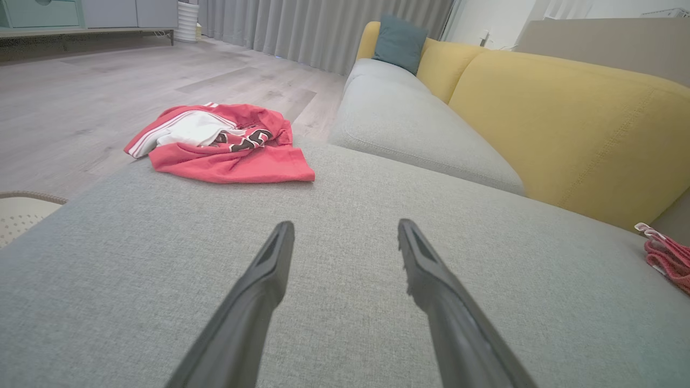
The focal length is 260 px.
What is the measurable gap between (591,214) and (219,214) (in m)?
0.860

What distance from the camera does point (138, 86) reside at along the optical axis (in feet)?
4.741

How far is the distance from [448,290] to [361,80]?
149.1cm

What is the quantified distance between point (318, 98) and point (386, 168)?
195.9 centimetres

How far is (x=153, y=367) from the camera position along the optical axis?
0.520ft

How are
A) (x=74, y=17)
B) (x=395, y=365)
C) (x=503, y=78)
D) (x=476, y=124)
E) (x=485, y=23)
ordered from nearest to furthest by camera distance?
(x=395, y=365) < (x=503, y=78) < (x=476, y=124) < (x=74, y=17) < (x=485, y=23)

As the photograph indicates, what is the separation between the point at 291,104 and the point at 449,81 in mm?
1069

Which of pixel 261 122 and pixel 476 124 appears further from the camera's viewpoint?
pixel 476 124

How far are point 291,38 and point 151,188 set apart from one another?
3745mm

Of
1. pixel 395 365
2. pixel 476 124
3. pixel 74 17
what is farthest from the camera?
pixel 74 17

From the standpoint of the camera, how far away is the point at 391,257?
269mm

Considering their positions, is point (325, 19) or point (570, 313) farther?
point (325, 19)

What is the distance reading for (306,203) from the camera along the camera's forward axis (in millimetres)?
307

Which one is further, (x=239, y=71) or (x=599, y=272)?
(x=239, y=71)

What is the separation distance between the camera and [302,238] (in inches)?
10.27

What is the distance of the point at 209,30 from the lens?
3.295m

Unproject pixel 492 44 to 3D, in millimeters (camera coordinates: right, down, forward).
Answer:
(1082, -1178, 1874)

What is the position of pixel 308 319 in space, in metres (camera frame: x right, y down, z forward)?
(-0.028, 0.088, 0.202)

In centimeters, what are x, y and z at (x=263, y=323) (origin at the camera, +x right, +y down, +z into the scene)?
(-2.3, 3.3, 7.3)

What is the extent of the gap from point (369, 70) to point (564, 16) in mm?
1186

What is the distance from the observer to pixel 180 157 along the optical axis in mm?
309

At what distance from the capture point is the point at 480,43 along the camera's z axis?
6.806 ft

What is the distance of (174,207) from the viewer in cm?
26.0
